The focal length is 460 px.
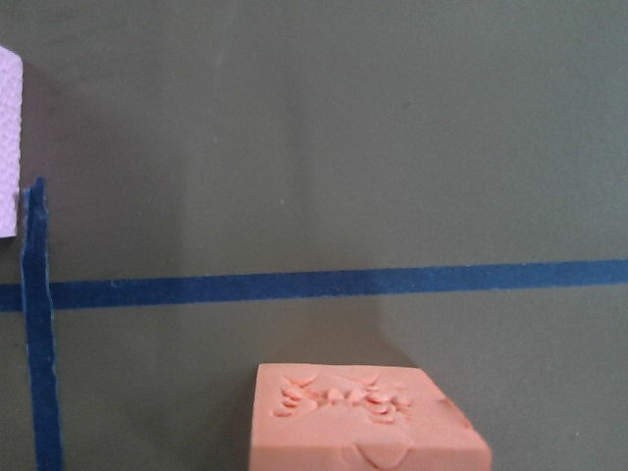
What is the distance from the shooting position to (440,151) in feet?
0.555

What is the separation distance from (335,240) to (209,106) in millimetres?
66

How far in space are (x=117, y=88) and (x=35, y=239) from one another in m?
0.060

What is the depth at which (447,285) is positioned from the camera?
173 millimetres

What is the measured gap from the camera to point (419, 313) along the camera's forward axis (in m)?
0.173

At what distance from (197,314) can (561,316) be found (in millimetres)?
140

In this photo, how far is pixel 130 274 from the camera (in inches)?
6.40

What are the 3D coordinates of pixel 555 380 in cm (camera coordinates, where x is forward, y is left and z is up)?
(18.0, -9.6, -5.7)

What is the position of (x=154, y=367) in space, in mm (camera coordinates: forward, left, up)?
(166, 58, -47)

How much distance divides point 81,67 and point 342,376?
0.460 ft

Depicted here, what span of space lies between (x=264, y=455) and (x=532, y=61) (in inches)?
6.39

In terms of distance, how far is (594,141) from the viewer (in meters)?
0.174

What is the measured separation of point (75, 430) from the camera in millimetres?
165

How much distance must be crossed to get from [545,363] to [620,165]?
83 mm

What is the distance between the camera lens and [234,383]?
0.554 ft

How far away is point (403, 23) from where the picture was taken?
164 millimetres

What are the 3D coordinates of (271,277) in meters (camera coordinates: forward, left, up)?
(0.167, 0.016, -0.015)

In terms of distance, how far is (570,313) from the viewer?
179 millimetres
